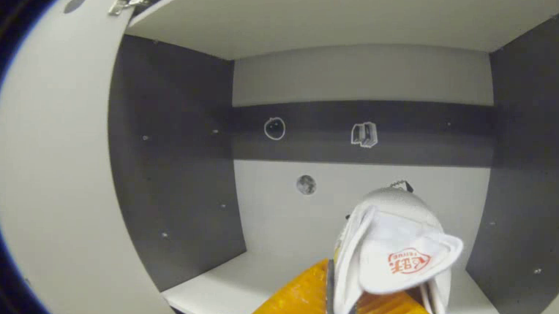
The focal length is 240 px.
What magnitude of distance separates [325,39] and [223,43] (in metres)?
0.170

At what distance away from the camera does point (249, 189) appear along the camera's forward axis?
488 millimetres

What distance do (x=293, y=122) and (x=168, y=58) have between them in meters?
0.259

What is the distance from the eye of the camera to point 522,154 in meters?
0.174

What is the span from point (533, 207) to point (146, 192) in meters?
0.500

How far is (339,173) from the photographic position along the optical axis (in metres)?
0.402

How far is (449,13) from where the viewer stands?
17.2cm

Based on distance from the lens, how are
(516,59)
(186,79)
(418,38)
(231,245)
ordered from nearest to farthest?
(516,59)
(418,38)
(186,79)
(231,245)

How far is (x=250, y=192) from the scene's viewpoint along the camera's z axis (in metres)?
0.488

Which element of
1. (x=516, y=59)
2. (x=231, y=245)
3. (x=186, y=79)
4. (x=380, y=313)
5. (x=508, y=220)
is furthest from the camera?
(x=231, y=245)

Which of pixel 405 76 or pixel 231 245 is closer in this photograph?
pixel 405 76

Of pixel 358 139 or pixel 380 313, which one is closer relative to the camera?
pixel 380 313

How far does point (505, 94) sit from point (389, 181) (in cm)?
26.1

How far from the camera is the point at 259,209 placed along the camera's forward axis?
48.5 cm

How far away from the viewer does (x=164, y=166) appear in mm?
322

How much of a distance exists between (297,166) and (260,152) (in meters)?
0.083

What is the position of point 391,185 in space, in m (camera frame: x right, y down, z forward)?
(0.191, 0.056, 0.363)

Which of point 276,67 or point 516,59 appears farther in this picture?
point 276,67

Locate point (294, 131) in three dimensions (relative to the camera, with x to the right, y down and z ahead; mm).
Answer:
(27, -53, 427)

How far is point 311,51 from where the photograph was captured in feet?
1.289

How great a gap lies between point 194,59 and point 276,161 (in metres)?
0.269

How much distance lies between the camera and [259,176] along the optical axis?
0.473 metres

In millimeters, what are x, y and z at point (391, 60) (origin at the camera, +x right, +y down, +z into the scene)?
(179, -191, 333)
